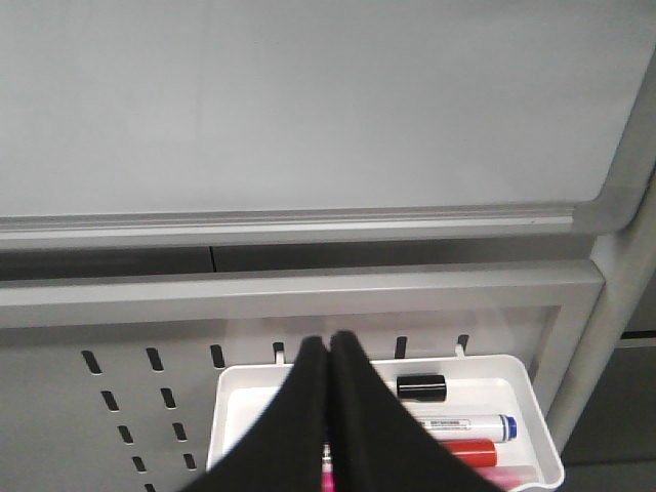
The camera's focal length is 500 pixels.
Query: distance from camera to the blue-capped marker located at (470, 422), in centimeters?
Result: It's roughly 31.3 cm from the lens.
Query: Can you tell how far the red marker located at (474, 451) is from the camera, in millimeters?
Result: Depth: 298 mm.
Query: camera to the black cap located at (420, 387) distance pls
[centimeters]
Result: It's 33.3 cm away.
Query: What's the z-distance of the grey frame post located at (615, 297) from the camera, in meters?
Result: It's roughly 0.291 m from the lens.
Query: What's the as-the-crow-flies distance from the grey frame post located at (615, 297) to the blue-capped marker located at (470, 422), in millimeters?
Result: Estimated: 113 mm.
